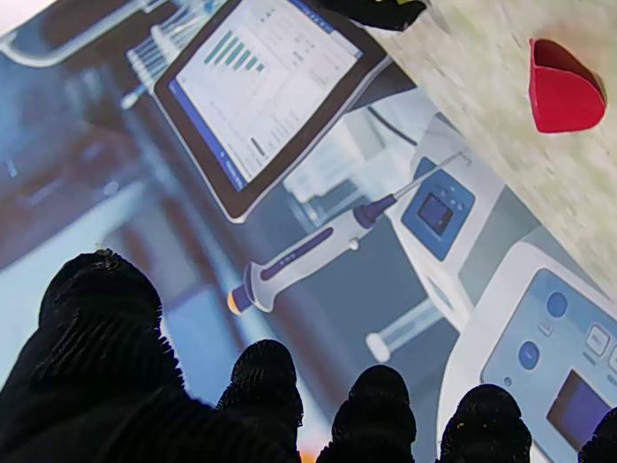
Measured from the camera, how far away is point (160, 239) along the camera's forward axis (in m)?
0.843

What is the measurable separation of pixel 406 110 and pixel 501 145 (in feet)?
0.869

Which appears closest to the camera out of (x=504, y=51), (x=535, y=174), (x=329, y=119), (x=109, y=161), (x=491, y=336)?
(x=504, y=51)

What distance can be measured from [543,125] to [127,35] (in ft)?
3.117

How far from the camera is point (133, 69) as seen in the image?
1007mm

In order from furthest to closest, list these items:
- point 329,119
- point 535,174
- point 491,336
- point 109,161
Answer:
point 109,161
point 329,119
point 491,336
point 535,174

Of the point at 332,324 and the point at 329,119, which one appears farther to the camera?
the point at 329,119

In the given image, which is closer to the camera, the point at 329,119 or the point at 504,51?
the point at 504,51

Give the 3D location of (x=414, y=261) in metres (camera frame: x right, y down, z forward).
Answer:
(0.153, 0.043, 0.677)

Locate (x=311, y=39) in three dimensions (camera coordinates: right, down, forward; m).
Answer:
(0.008, -0.344, 0.877)

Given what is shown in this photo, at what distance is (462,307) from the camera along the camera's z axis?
2.077ft

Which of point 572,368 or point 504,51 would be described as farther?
point 572,368

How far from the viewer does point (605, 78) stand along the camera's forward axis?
264mm

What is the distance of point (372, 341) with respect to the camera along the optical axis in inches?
26.05

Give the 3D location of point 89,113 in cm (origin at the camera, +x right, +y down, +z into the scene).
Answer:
(-42.6, -23.1, 100.1)

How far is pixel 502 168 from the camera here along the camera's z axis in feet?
1.873

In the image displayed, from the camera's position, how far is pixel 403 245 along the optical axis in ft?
2.268

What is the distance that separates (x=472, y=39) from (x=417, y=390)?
0.429m

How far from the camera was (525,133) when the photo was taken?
0.435m

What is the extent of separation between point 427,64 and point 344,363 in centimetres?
40.5

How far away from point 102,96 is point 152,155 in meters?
0.200

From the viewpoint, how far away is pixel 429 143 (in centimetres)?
72.9

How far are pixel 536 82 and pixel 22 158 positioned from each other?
1002mm
